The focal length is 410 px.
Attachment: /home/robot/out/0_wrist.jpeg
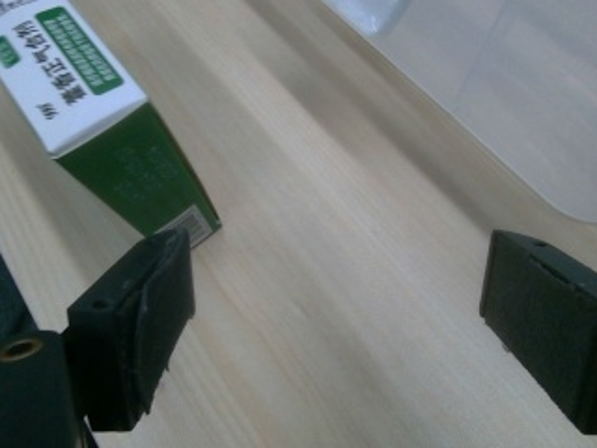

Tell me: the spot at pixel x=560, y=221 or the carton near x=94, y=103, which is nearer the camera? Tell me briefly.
Looks like the carton near x=94, y=103.
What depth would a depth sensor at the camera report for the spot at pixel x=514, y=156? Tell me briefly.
About 20.1 centimetres.
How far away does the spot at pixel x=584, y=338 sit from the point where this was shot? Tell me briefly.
Depth: 6.7 centimetres.
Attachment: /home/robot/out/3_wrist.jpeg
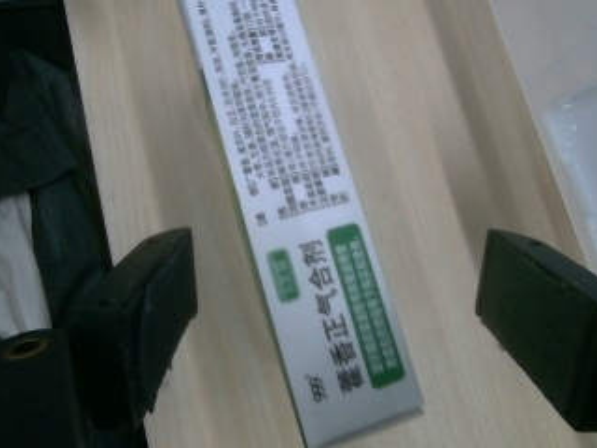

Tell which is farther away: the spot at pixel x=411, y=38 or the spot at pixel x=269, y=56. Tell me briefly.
Looks like the spot at pixel x=411, y=38.
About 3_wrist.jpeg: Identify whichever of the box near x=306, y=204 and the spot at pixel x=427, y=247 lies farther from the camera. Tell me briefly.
The spot at pixel x=427, y=247, by depth.
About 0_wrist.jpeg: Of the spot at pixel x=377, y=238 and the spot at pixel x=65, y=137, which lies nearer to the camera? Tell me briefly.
The spot at pixel x=65, y=137 is closer to the camera.
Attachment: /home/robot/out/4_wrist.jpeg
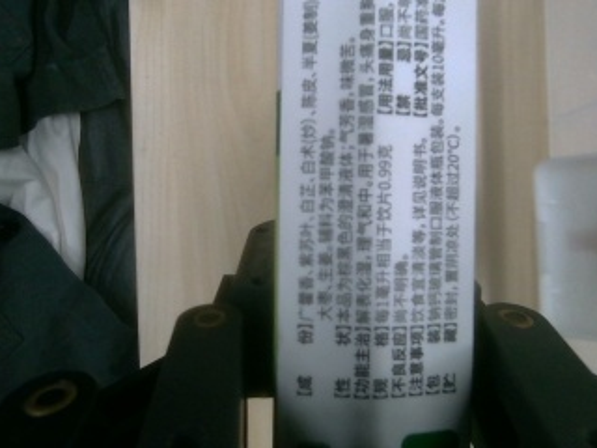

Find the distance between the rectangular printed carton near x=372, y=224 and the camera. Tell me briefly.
Close to 6.2 centimetres.
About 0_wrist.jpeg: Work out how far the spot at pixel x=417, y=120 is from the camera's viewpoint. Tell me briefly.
Looks like 20.9 centimetres.
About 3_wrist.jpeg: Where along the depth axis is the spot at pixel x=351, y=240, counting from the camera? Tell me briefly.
The spot at pixel x=351, y=240 sits about 9.1 centimetres away.
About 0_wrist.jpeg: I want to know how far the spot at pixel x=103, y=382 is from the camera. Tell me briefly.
Somewhere near 6.5 centimetres.
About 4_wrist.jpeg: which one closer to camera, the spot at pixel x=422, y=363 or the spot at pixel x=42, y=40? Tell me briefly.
The spot at pixel x=422, y=363 is closer.
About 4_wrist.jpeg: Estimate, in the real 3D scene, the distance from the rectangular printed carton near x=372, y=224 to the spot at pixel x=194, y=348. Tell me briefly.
About 3.5 centimetres apart.
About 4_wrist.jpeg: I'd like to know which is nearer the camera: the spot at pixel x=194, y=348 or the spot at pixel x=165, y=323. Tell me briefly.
That would be the spot at pixel x=194, y=348.
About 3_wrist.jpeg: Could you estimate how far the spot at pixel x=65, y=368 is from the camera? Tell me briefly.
Roughly 5.7 centimetres.
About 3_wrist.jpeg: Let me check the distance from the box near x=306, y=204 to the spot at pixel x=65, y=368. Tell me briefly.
Somewhere around 5.5 centimetres.
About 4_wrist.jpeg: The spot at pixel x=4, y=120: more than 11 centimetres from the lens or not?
Yes.
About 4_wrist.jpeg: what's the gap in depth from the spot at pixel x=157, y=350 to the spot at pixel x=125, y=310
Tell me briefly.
My estimate is 9.2 centimetres.
